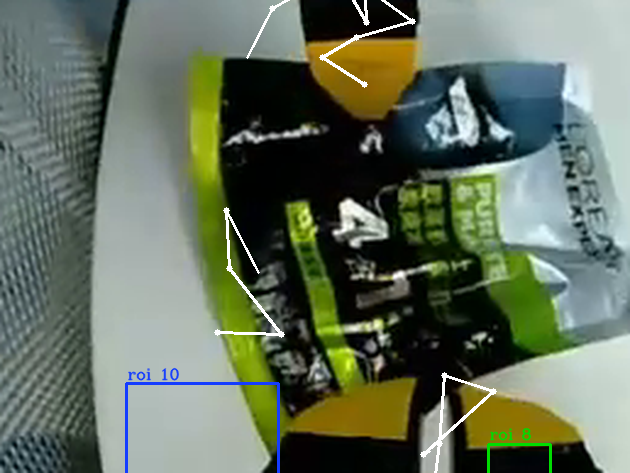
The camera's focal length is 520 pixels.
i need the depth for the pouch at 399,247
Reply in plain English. Close to 146 mm.
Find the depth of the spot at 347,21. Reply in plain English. Approximately 100 mm.
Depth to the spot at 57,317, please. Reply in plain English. 128 mm from the camera.
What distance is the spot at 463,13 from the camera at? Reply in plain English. That's 234 mm.
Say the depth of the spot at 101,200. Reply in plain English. The depth is 143 mm.
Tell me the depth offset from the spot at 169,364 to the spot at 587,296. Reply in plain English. Just about 25 mm.
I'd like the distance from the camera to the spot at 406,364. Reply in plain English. I'd say 135 mm.
